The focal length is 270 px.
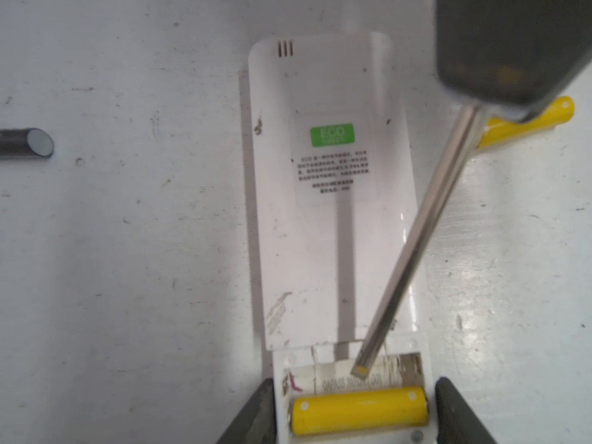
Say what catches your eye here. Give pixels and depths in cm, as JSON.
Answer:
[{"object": "tabletop", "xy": [102, 268], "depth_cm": 11.7}, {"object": "white remote control", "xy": [334, 226], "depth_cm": 9.0}]

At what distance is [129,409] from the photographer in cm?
10.6

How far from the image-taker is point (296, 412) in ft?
0.266

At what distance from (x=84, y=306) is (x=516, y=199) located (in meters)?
0.171

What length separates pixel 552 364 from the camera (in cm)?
8.0

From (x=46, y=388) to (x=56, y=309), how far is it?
0.083ft

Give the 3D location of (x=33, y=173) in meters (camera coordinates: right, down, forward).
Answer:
(-0.099, -0.016, 0.130)

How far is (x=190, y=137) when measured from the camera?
0.400ft

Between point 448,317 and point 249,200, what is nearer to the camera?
point 448,317

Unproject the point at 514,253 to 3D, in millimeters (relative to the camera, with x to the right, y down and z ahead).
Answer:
(85, 11, 90)

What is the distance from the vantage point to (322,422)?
78mm

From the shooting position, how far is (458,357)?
0.088 m

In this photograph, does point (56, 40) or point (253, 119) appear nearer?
point (253, 119)

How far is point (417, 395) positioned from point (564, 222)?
87 millimetres

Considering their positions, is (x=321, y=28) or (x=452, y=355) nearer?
(x=452, y=355)

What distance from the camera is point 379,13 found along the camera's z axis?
0.120m

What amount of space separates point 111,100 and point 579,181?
194mm

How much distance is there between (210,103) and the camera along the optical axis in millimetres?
123
